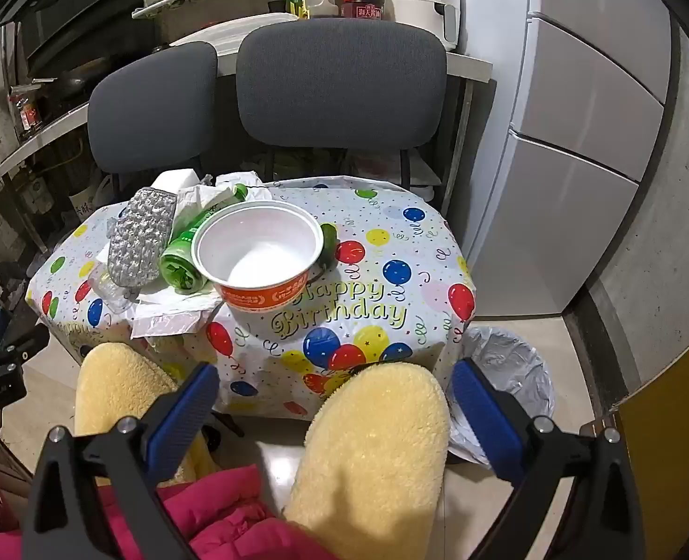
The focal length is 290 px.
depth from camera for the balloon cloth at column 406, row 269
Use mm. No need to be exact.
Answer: ~384 mm
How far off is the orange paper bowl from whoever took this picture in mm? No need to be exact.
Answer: ~371 mm
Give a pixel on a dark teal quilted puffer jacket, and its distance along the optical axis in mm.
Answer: dark teal quilted puffer jacket not visible
